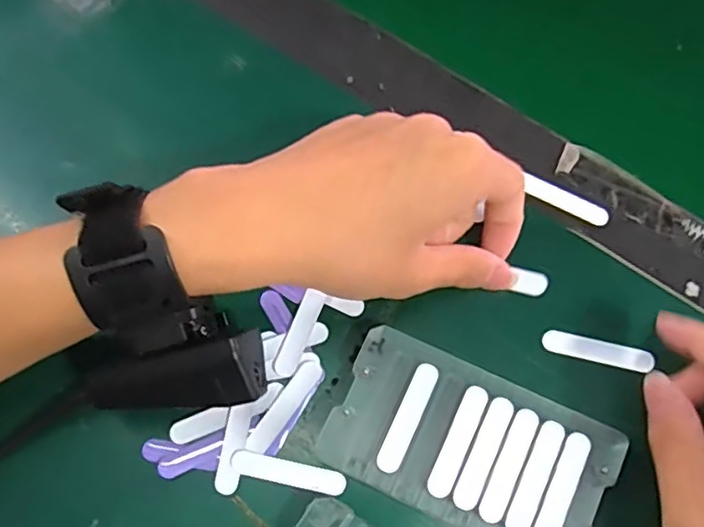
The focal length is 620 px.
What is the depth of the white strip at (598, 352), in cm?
29.1
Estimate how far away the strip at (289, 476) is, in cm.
27.8
